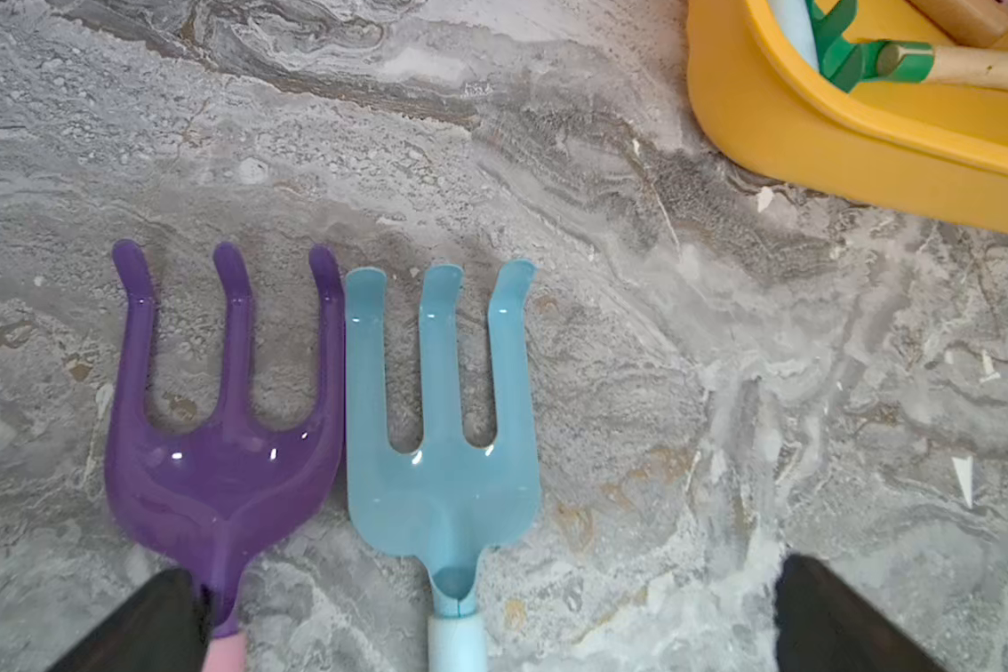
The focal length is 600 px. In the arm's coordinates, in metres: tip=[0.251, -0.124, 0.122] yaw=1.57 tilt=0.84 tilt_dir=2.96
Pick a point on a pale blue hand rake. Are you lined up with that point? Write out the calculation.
Pale blue hand rake: pixel (444, 500)
Where the gripper would land if lowered vertically: (424, 534)
Offset right in the picture ≈ 0.006 m
Offset up in the picture ≈ 0.009 m
Picture right, in the arm's axes = (cos(yaw), sin(yaw)) = (cos(1.57), sin(1.57)) = (0.001, 1.000)
Picture up, in the arm's axes = (-sin(yaw), cos(yaw)) = (-1.000, 0.001)
Move = offset right × picture right + offset up × picture up = 0.006 × (0.001, 1.000) + 0.009 × (-1.000, 0.001) = (-0.009, 0.006) m
Target = tip + move = (0.251, -0.124) + (-0.009, 0.006) = (0.242, -0.118) m
Distance to move = √((-0.009)² + 0.006²) = 0.011 m
Lined up (within 0.02 m)? 0.011 < 0.02, so yes
